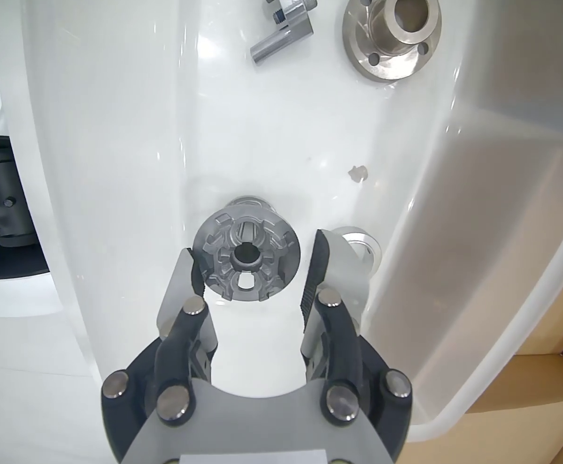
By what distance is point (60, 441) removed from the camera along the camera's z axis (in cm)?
97.2

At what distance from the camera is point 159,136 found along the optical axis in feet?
0.454

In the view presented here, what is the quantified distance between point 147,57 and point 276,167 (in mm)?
100

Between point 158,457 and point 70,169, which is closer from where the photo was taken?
point 158,457

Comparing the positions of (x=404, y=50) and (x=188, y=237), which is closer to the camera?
(x=404, y=50)

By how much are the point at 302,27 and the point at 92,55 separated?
0.396ft

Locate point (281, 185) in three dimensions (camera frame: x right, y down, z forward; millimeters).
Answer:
(-1, -32, 161)

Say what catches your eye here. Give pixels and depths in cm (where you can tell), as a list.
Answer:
- flanged bushing (393,32): 11.6 cm
- grey spoked hub (247,262): 11.5 cm
- small clamp bracket (282,37): 11.7 cm
- silver ring (358,241)

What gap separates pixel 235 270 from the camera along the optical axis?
4.52 inches

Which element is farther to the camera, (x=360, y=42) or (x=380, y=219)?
(x=380, y=219)

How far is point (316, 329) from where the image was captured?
8.2cm

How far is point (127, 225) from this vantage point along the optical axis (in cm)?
15.8

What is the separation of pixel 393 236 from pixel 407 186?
4.2cm

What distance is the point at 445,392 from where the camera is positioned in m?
0.134

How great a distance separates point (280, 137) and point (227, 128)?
0.035 meters

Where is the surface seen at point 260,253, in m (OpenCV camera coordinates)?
(-0.011, 0.012, 0.116)

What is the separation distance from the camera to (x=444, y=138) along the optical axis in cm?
14.9

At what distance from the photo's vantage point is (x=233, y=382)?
0.792 ft
